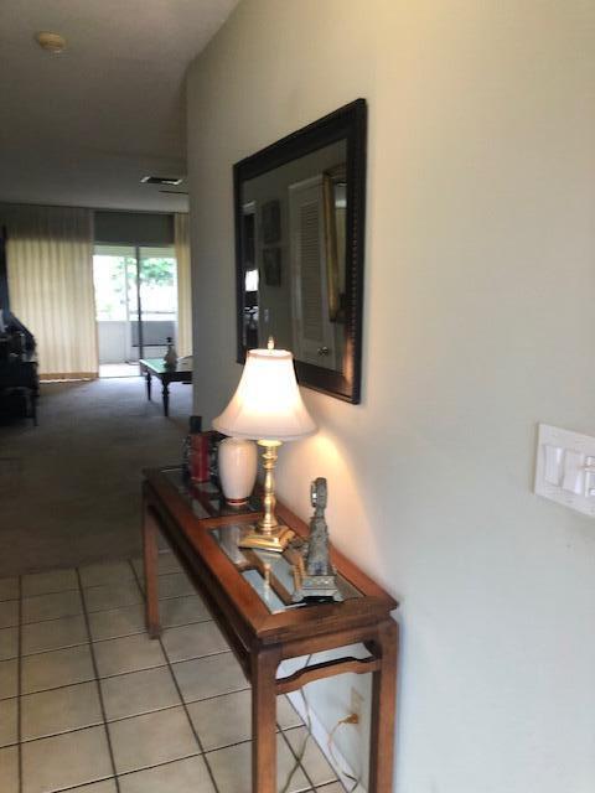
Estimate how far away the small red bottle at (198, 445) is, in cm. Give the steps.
Edges: (197, 415), (199, 483)
True span ≈ 24.2 cm
Span in pixels = √((199 - 197)² + (483 - 415)²) = 68 px
Focal length ≈ 620 px
Depth = focal length · true span / span in pixels = 620 · 24.2 / 68 = 220.6 cm
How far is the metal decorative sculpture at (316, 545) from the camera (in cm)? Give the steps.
Edges: (316, 478), (319, 601)
True span ≈ 27.5 cm
Span in pixels = √((319 - 316)² + (601 - 478)²) = 123 px
Depth = focal length · true span / span in pixels = 620 · 27.5 / 123 = 138.6 cm
